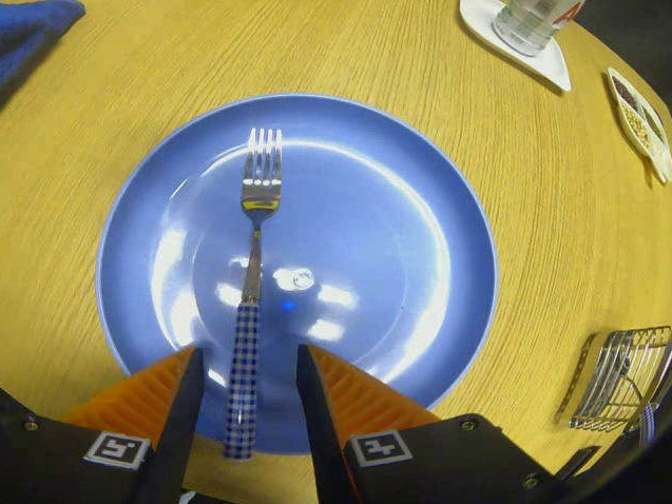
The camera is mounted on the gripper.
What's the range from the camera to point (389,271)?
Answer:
approx. 185mm
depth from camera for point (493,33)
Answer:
approx. 272mm
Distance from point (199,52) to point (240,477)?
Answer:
approx. 327mm
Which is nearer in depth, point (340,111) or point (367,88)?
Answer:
point (340,111)
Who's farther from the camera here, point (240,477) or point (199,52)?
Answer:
point (199,52)
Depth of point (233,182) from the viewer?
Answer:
approx. 172mm
